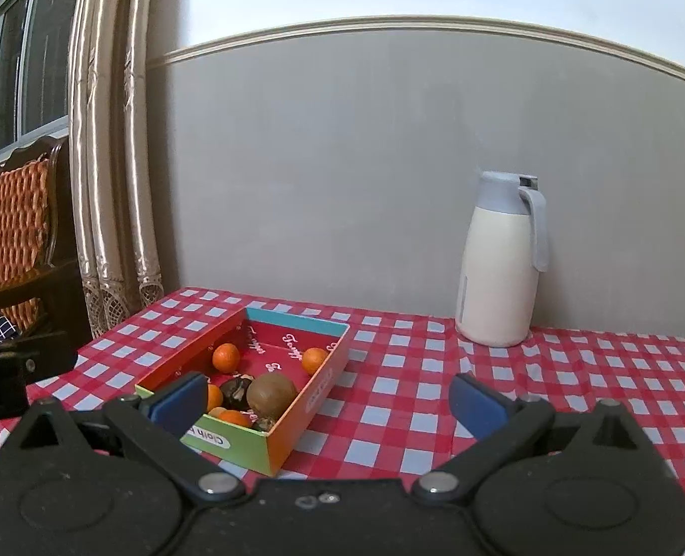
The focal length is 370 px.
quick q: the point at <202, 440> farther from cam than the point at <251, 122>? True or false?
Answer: False.
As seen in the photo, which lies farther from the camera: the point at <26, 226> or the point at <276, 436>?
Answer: The point at <26, 226>.
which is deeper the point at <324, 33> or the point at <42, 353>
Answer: The point at <324, 33>.
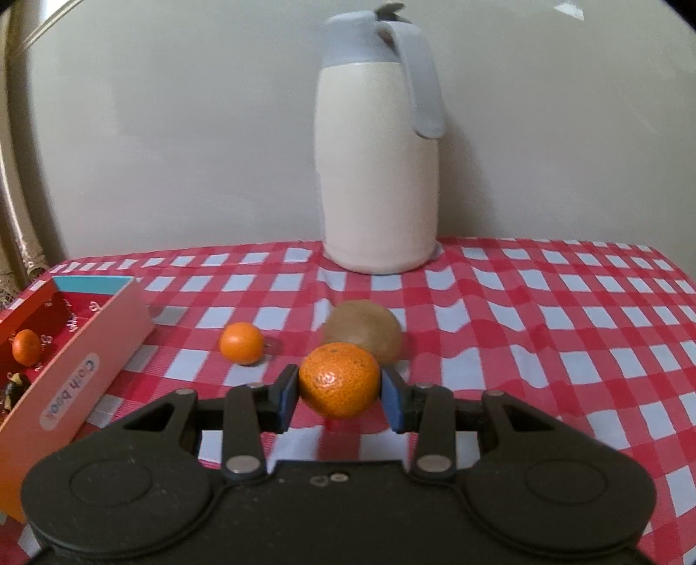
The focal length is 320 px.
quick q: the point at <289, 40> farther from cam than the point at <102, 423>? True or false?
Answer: True.
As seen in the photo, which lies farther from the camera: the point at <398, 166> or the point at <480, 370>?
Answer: The point at <398, 166>.
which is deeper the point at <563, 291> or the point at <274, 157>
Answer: The point at <274, 157>.
